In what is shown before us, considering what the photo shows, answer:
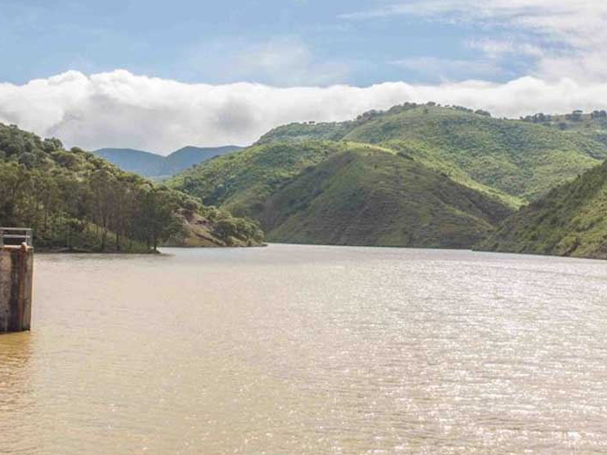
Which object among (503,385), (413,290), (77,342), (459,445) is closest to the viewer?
(459,445)

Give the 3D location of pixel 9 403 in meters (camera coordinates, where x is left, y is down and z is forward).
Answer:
(9.38, 5.63, 23.13)

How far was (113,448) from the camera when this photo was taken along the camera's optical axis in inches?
744

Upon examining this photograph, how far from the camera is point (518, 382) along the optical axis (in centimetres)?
3030

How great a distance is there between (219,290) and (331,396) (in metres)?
44.8

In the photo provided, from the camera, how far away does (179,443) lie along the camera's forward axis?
19.7 m

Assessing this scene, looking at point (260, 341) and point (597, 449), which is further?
point (260, 341)

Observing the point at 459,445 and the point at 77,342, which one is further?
the point at 77,342

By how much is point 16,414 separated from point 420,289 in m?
58.8

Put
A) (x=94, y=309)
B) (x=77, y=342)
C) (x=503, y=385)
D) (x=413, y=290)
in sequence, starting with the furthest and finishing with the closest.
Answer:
(x=413, y=290) > (x=94, y=309) > (x=77, y=342) > (x=503, y=385)

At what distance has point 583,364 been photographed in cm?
3507

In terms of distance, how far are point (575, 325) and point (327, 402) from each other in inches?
1179

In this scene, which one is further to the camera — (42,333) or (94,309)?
(94,309)

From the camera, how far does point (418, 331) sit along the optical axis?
44141 millimetres

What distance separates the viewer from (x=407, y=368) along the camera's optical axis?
3208 centimetres

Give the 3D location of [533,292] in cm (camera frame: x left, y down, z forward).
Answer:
(-2336, 660, 7734)

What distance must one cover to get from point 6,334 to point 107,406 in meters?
16.6

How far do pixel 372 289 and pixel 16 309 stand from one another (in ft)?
143

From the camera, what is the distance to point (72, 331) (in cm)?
3930

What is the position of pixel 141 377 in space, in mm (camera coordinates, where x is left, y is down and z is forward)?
(6240, 5761, 28130)

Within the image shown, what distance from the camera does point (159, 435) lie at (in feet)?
66.5

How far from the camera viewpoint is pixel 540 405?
86.0 ft

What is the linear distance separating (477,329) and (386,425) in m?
24.7
